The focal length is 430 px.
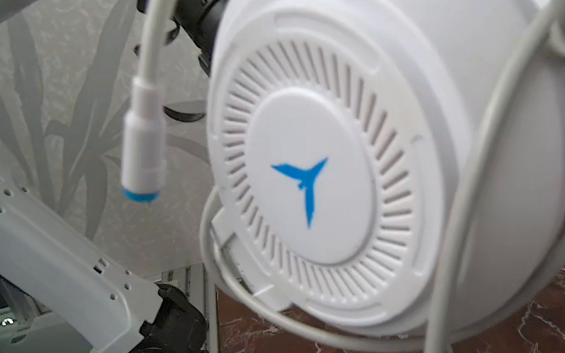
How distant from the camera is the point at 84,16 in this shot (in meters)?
0.641

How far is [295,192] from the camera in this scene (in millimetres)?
105

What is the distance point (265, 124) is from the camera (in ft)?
0.350

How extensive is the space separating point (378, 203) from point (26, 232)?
37.4 cm

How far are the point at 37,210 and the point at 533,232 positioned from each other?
411 millimetres

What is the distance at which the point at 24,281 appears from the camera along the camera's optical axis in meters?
0.395

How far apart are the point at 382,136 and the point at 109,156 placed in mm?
683

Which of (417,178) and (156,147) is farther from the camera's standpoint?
(156,147)

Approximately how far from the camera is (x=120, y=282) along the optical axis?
0.420 meters

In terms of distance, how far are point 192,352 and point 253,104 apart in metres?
0.385

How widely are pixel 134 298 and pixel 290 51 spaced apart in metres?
0.375

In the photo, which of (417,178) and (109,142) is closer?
(417,178)

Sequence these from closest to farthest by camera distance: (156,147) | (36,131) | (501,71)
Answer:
(501,71)
(156,147)
(36,131)

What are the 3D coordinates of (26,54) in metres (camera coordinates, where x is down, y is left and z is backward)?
(-0.149, 0.339, -0.646)

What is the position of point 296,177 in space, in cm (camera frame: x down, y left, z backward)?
(0.1, -0.4, -10.3)

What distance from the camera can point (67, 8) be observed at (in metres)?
0.635

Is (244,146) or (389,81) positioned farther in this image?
(244,146)

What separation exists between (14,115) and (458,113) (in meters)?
0.719

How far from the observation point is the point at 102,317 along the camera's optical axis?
40.9cm

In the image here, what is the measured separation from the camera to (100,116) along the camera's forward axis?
0.687 meters

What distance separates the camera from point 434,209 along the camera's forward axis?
0.080m

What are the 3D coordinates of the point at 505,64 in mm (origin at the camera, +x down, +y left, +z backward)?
(-19, -41, -77)

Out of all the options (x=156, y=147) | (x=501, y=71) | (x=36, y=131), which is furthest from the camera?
(x=36, y=131)
